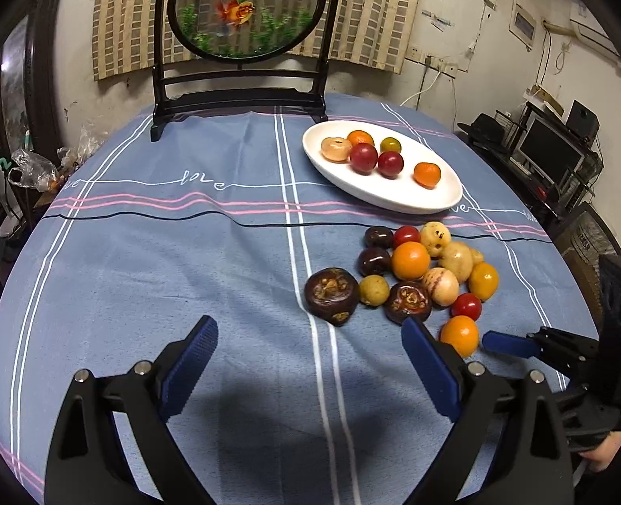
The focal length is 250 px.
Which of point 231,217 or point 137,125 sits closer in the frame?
point 231,217

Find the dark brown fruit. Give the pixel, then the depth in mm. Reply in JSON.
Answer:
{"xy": [332, 295], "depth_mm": 183}

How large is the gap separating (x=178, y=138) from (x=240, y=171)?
0.579 feet

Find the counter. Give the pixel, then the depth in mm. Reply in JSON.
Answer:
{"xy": [148, 251], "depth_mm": 198}

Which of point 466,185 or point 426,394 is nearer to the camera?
point 426,394

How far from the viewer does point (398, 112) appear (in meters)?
0.57

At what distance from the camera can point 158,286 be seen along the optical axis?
181mm

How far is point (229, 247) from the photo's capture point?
20.8 cm

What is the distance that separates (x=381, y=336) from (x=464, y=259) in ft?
0.38

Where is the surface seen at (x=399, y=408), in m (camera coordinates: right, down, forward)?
(0.066, 0.114, 0.145)

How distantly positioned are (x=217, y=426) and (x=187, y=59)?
113.0 centimetres

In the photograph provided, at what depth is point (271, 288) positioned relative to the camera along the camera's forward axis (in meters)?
0.20

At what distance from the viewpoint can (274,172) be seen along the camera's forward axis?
0.31m

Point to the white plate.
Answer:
(388, 191)

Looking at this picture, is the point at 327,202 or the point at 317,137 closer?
the point at 327,202

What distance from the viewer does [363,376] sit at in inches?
6.33

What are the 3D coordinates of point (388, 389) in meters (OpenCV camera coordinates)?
(0.058, 0.101, 0.155)

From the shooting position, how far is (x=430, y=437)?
12.7 centimetres

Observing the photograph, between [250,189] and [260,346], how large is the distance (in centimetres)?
19.0

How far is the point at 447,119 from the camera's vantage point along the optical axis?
1103 millimetres
